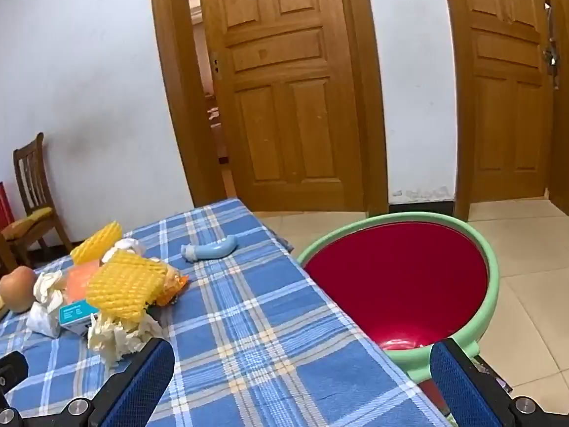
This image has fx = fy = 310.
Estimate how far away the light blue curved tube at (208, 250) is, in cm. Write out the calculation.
True span ≈ 7.2 cm
Endpoints: (182, 256), (237, 244)
Span in the image = √((237 − 182)² + (256 − 244)²) = 56 px
Depth = focal length × true span ÷ span in the image = 310 × 7.2 ÷ 56 = 39.9 cm
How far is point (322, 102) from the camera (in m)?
1.435
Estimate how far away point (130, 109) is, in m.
1.244
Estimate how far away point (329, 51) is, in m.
1.268
